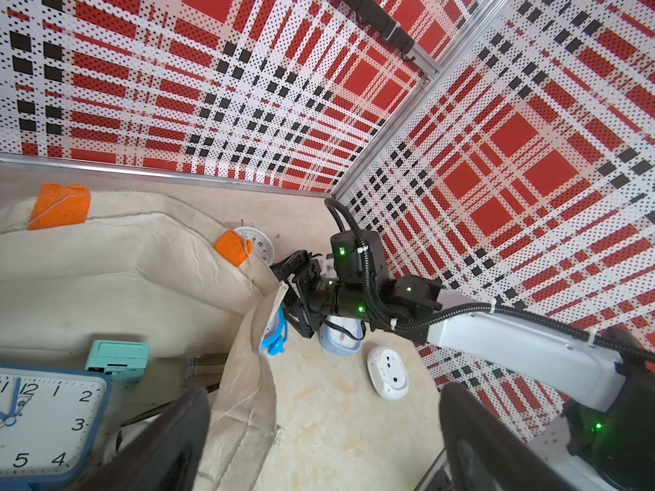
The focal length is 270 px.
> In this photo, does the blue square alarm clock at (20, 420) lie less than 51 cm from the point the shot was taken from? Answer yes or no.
yes
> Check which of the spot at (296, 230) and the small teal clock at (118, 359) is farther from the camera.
In this photo, of the spot at (296, 230) and the small teal clock at (118, 359), the more distant one is the spot at (296, 230).
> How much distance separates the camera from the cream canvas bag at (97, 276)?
Measured from the camera, the cream canvas bag at (97, 276) is 31.7 cm away.
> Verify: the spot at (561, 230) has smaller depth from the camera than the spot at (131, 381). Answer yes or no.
no
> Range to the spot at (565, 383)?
Judging by eye, the spot at (565, 383) is 28.2 cm from the camera.
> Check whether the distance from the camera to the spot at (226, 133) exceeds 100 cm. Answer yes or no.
no
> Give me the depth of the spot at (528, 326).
The spot at (528, 326) lies at roughly 30.2 cm from the camera.
